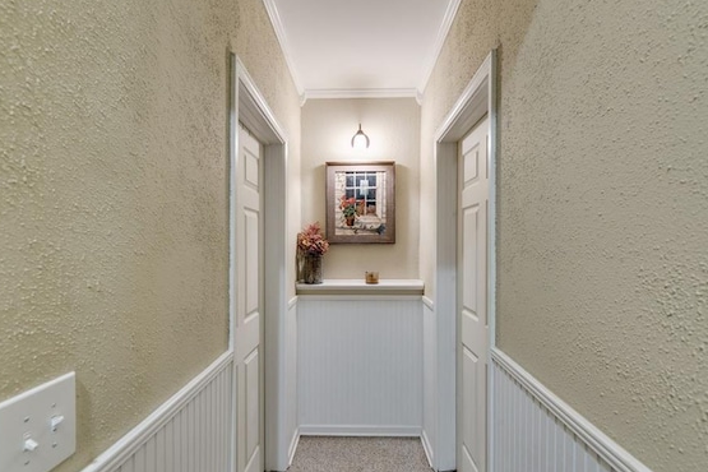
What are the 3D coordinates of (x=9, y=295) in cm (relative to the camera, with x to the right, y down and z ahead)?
(-45, 8, 52)

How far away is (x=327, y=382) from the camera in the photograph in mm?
2866

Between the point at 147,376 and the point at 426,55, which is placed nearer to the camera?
the point at 147,376

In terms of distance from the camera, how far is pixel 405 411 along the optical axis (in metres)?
2.85

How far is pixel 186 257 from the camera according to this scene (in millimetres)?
1075

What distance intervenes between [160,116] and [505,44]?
1.07 m

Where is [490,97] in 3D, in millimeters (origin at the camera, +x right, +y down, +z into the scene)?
(479, -486, 1418)

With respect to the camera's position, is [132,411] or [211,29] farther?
[211,29]

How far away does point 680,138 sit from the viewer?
1.98 ft

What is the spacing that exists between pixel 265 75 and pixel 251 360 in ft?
4.67

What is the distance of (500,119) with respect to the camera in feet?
4.50

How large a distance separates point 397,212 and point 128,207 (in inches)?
94.7

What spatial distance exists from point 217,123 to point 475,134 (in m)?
1.30

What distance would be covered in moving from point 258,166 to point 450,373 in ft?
5.40

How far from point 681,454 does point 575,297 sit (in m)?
0.34

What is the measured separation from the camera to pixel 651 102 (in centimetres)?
66

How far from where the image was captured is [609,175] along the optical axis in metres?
0.77

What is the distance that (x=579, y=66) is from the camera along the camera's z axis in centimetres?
87

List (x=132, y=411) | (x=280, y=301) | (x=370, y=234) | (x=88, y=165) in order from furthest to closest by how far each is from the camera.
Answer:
(x=370, y=234)
(x=280, y=301)
(x=132, y=411)
(x=88, y=165)

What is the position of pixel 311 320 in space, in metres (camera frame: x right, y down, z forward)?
(-0.30, 0.60, 2.86)

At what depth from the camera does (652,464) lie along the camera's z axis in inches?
26.0

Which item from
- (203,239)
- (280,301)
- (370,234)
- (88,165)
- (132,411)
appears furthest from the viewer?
(370,234)

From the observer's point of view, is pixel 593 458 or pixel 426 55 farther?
pixel 426 55
